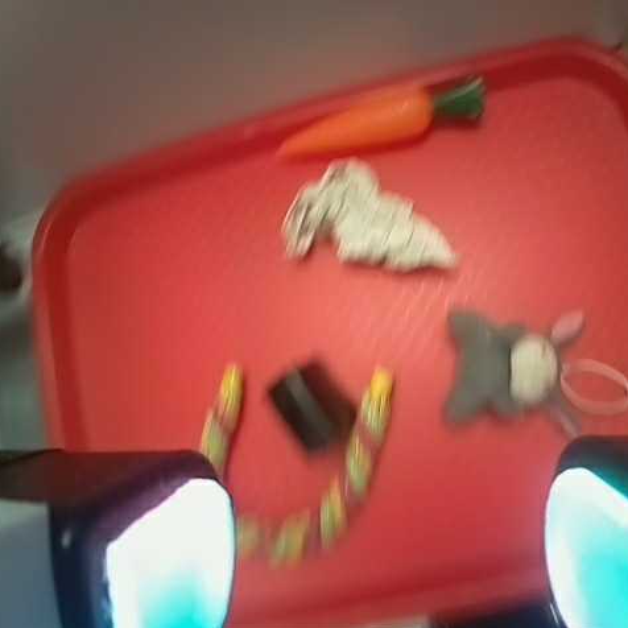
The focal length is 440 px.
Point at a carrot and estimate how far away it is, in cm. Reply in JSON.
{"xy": [396, 118], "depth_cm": 26.4}
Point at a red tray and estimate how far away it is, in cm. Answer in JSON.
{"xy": [564, 201], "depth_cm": 26.0}
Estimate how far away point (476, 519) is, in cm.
24.6
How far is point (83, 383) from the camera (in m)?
0.28
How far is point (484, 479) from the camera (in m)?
0.25
